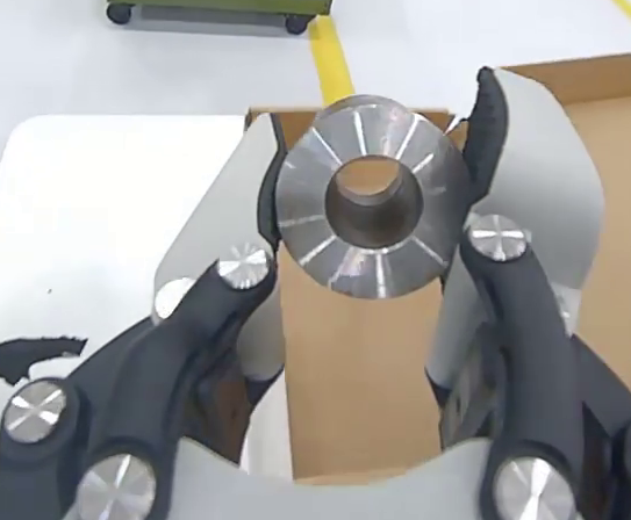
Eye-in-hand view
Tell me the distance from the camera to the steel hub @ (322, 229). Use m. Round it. The camera sees the steel hub @ (322, 229) at a depth of 0.11m.
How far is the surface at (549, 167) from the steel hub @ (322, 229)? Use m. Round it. The segment joining the surface at (549, 167) and the steel hub @ (322, 229) has a length of 0.04m.
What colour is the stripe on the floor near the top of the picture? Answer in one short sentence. The stripe on the floor is yellow.
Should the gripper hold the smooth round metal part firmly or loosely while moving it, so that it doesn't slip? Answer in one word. Firmly
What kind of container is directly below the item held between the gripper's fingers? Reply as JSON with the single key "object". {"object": "cardboard box"}
